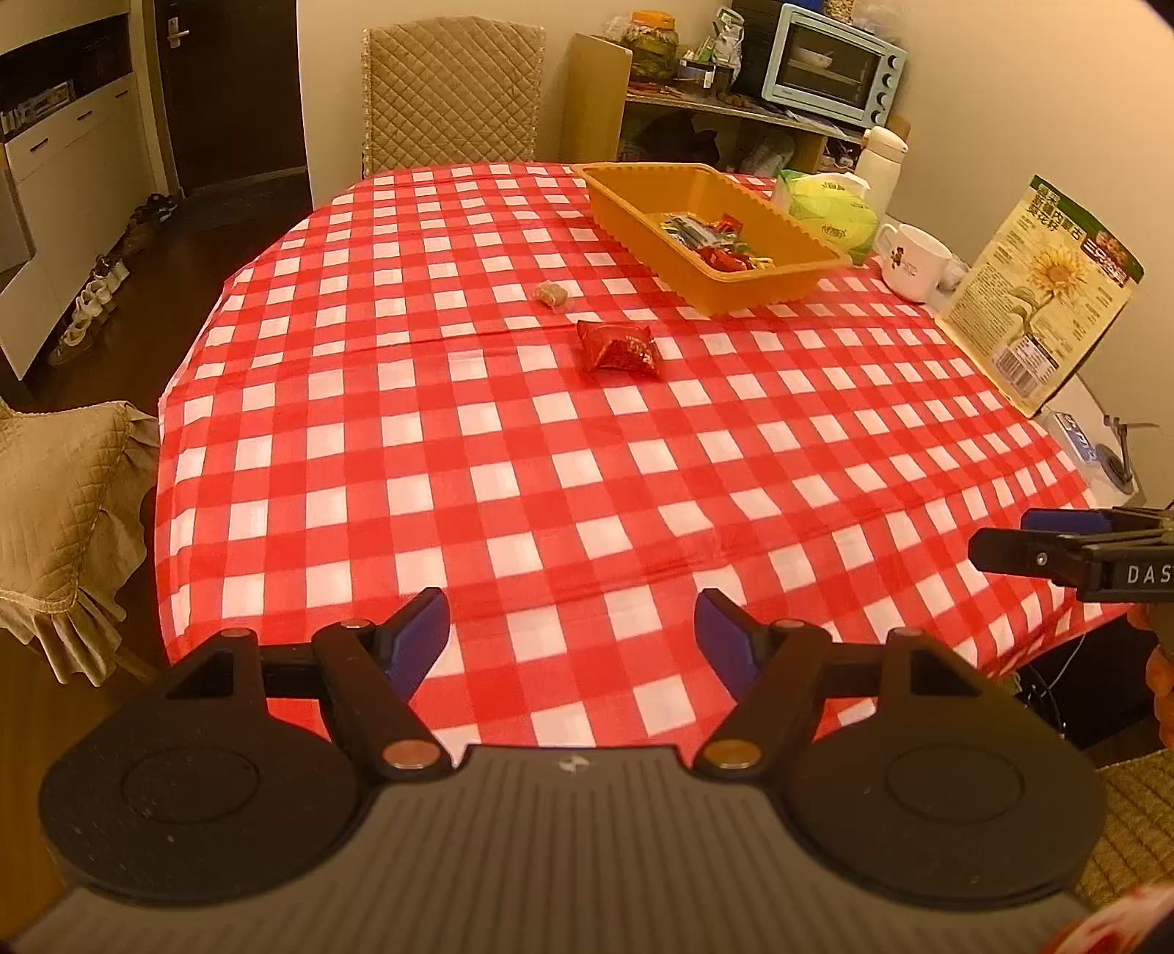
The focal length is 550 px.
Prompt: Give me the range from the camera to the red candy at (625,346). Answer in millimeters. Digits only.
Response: 415

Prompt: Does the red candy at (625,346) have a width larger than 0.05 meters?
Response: nope

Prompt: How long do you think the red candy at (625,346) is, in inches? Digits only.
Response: 2.4

